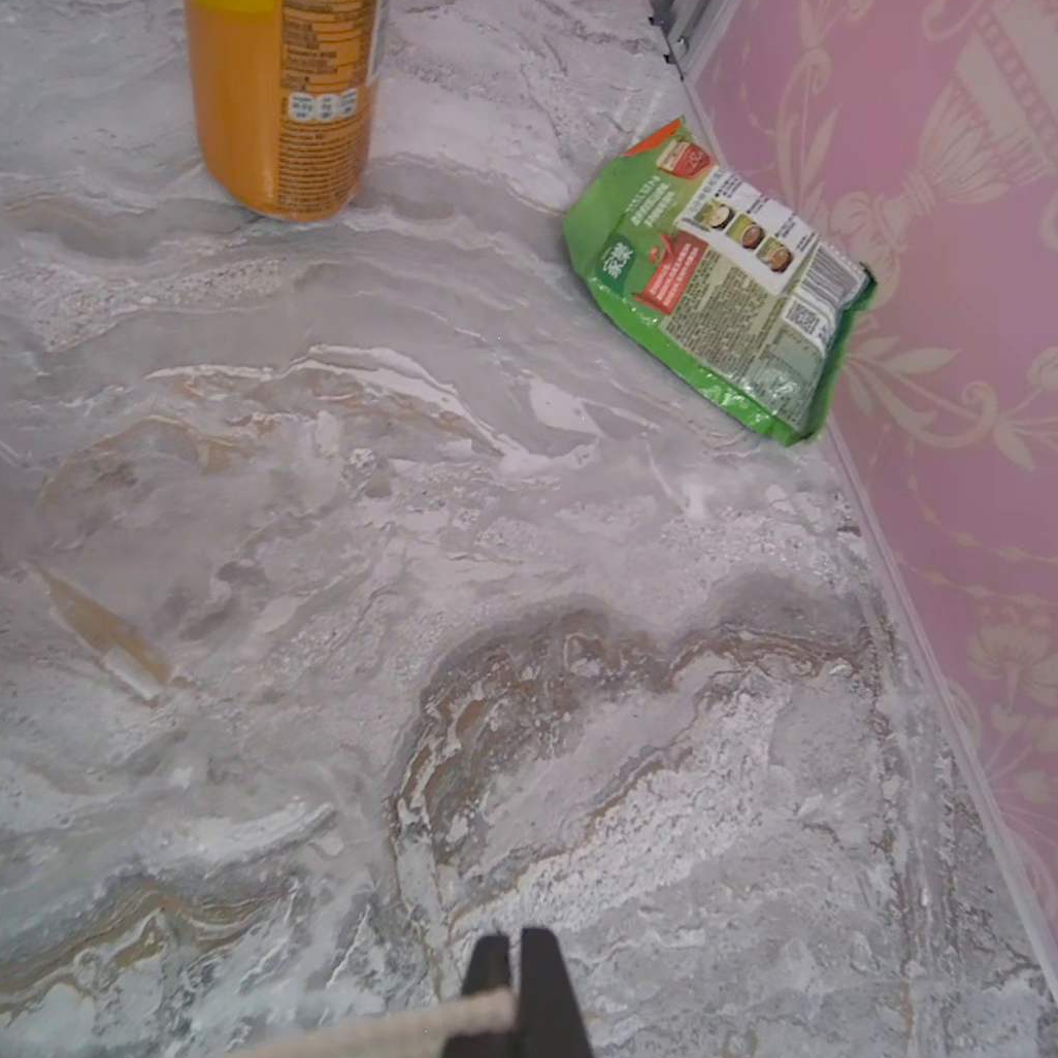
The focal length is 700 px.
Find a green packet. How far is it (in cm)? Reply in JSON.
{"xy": [700, 265], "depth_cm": 32.8}
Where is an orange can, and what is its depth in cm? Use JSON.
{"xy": [280, 29], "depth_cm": 21.0}
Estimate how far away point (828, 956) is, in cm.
26.0
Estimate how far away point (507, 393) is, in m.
0.294
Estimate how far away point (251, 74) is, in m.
0.225
